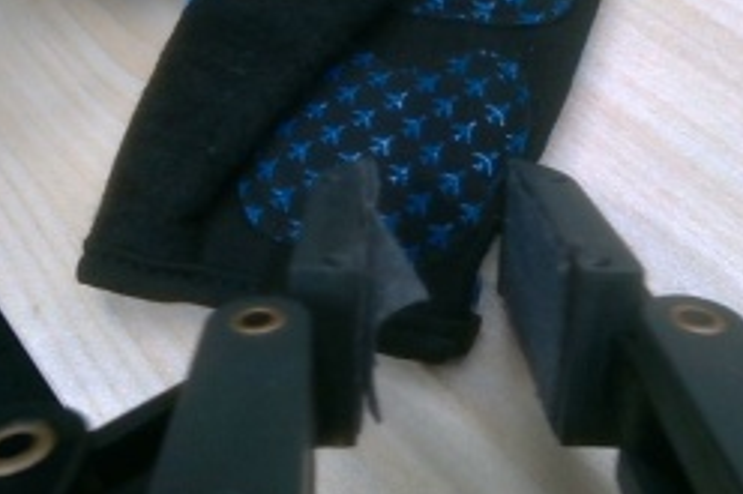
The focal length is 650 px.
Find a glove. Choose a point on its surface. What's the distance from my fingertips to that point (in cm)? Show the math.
Where the fingertips would meet: pixel (427, 208), depth ≈ 11.2 cm
Glove: pixel (426, 94), depth ≈ 11.6 cm
Ahead = object depth − fingertip depth = 11.6 − 11.2 = 0.4 cm
Right of the fingertips ≈ 0.0 cm
Down from the fingertips ≈ -2.0 cm
Straight-line distance = √(ahead² + right² + down²) = √(0.4² + 0.0² + (-2.0)²) = 2.0 cm
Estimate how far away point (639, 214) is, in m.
0.112
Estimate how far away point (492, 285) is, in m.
0.108
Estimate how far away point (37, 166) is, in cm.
13.7
